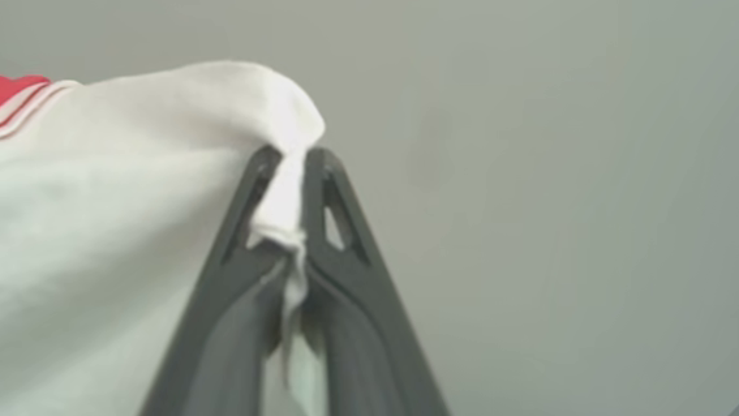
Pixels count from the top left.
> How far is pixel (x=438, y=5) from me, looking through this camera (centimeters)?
46.1 cm
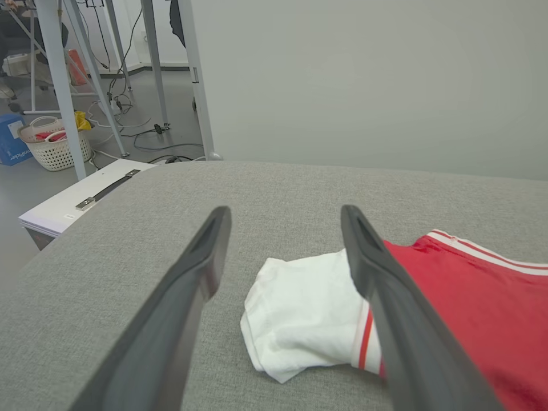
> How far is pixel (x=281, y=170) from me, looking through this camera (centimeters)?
41.9 cm
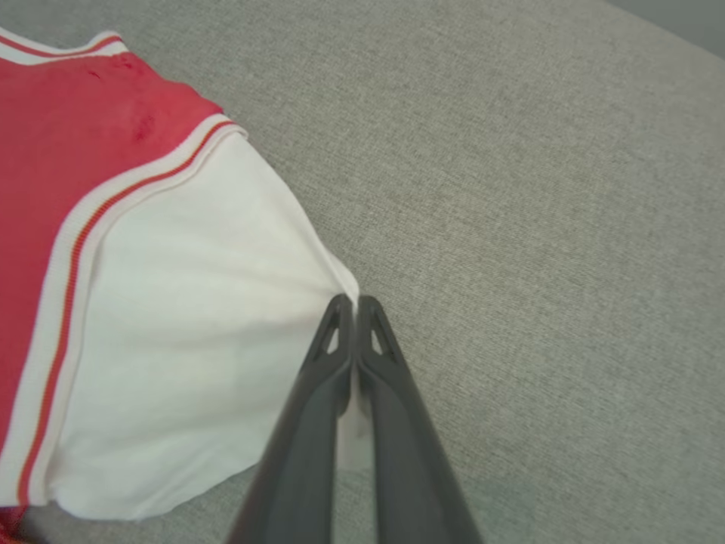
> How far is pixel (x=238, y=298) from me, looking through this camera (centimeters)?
14.0 cm
